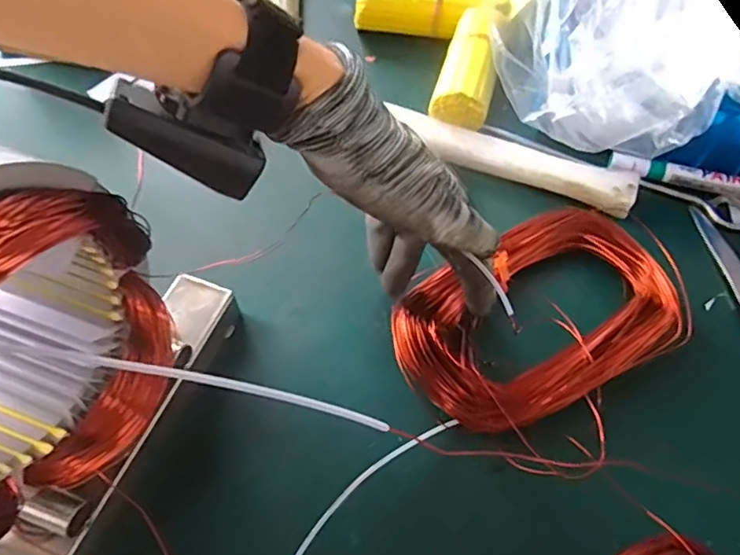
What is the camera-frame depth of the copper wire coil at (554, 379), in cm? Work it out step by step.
Edges: (411, 389), (653, 257)
Real size across the view ≈ 17.5 cm
Apparent size = √((653 - 411)² + (389 - 257)²) = 276 px
Focal length ≈ 570 px
Distance from the camera = focal length × real size / apparent size = 570 × 17.5 / 276 = 36.1 cm
